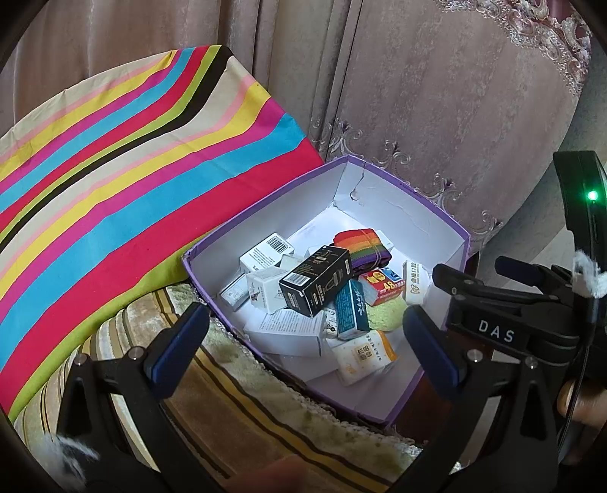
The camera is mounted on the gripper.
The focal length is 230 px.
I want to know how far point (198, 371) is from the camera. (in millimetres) 114 millimetres
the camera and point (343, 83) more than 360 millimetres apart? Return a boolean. true
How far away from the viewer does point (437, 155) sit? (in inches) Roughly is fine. 30 inches
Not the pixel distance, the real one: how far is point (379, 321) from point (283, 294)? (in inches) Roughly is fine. 5 inches
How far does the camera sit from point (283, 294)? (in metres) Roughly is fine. 0.24 metres
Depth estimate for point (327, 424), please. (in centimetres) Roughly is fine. 10 centimetres
